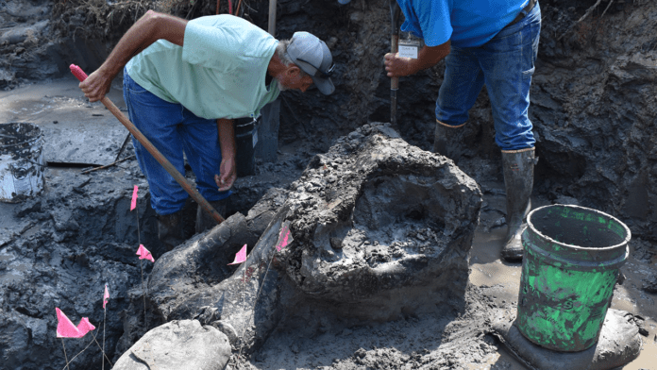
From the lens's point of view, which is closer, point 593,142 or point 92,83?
point 92,83

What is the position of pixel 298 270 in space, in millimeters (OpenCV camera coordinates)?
(-133, 381, 2189)

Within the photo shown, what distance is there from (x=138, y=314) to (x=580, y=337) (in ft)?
6.90

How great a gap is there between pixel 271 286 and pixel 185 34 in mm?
1398

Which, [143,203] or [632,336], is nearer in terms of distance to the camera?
[632,336]

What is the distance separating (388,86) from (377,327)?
2531mm

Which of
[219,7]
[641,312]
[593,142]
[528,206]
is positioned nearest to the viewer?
[641,312]

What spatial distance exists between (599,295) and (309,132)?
3357mm

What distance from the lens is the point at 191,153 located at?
3414 millimetres

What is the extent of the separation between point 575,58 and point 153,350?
342 cm

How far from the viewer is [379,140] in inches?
103

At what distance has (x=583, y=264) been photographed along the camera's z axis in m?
1.87

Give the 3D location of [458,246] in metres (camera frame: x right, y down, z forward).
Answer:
(0.64, 0.30, 2.42)

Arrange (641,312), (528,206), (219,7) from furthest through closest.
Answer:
(219,7) > (528,206) > (641,312)

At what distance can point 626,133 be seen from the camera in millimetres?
3307

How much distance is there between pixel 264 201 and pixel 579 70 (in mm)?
2507

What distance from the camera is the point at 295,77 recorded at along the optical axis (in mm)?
2844

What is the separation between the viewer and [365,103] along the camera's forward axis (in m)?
4.49

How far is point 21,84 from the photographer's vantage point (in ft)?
19.0

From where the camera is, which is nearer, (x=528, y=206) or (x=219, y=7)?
(x=528, y=206)

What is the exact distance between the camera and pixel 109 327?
2969 mm

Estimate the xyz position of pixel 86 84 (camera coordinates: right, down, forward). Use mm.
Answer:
(-1328, -551, 2693)

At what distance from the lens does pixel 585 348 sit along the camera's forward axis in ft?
6.75
